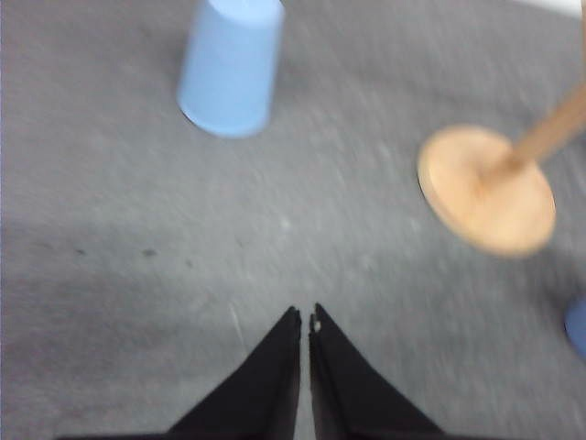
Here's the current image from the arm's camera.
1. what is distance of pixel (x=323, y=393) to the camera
9.4 centimetres.
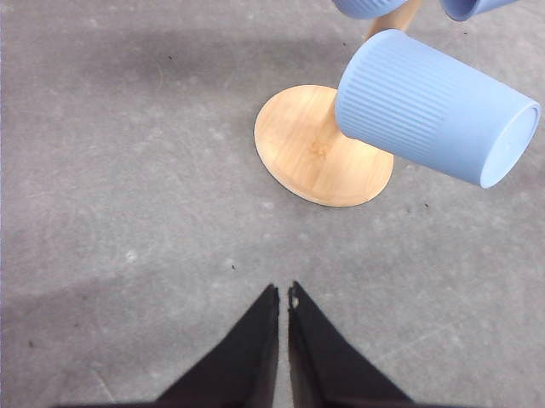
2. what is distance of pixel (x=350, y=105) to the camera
26.0 centimetres.
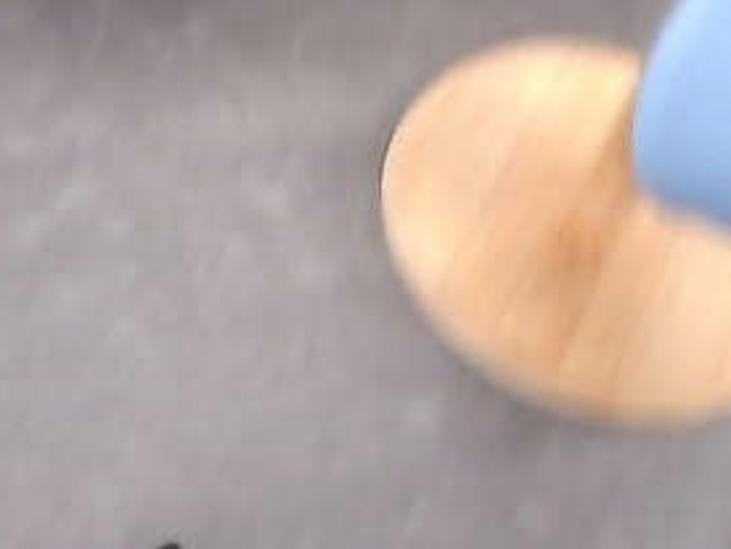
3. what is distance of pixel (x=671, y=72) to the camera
25.9 centimetres.
